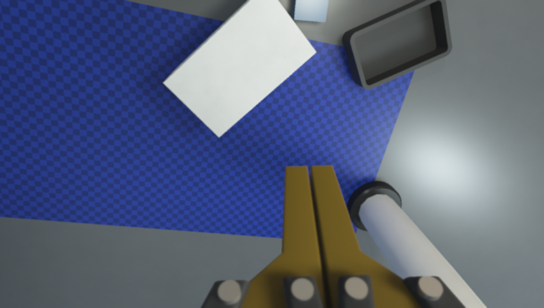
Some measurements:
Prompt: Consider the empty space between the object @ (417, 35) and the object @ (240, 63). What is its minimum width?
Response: 61 millimeters

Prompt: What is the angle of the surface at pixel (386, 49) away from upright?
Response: 90 deg

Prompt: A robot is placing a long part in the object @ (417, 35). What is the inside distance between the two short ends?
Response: 117 millimeters

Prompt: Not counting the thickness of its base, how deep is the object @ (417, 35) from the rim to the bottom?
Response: 26 millimeters

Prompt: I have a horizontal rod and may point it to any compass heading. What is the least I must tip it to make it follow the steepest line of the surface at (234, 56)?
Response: 0 deg

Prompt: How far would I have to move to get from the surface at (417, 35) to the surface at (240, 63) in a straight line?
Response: 264 millimeters

